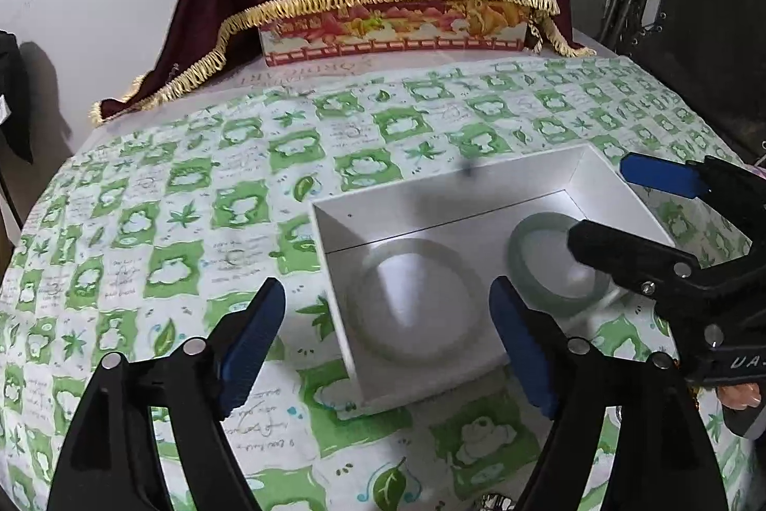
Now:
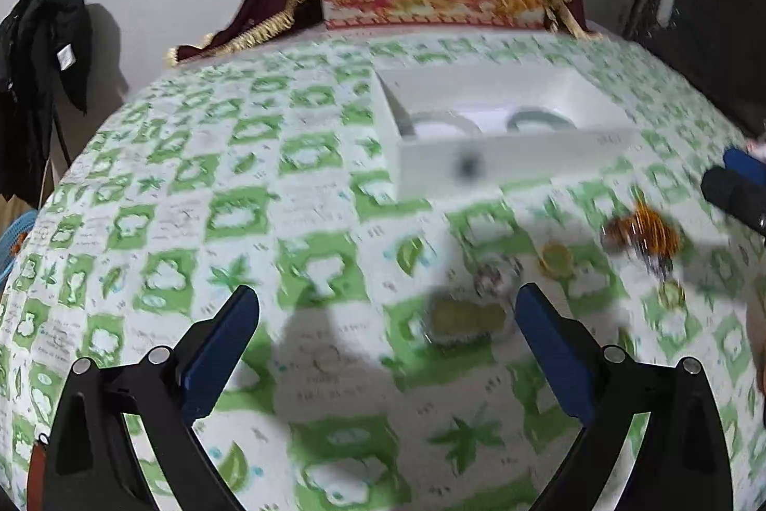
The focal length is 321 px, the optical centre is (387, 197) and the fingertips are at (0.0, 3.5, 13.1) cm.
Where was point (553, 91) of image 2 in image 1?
[562, 178]
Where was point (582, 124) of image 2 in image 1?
[599, 220]
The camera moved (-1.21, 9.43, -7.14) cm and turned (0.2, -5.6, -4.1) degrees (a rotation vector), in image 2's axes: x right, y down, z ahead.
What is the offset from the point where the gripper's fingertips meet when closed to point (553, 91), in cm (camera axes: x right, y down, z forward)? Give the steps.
In image 1: (562, 178)
Lens distortion: too large to triangulate
Depth by eye ≈ 26.1 cm
Right of the camera ≈ 15.6 cm
Down from the camera ≈ -9.9 cm
Offset = (right, down, depth) - fingertips = (15.6, -9.9, 26.1) - (0.0, 3.5, 13.1) = (15.6, -13.4, 13.0) cm
Would the fingertips close on that exact spot? no
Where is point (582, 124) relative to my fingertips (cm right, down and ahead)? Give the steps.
In image 1: (599, 220)
Lens distortion: too large to triangulate
Depth by eye ≈ 24.4 cm
Right of the camera ≈ 17.5 cm
Down from the camera ≈ -6.5 cm
Offset = (right, down, depth) - fingertips = (17.5, -6.5, 24.4) - (0.0, 3.5, 13.1) = (17.5, -10.0, 11.3) cm
Would the fingertips close on that exact spot? no
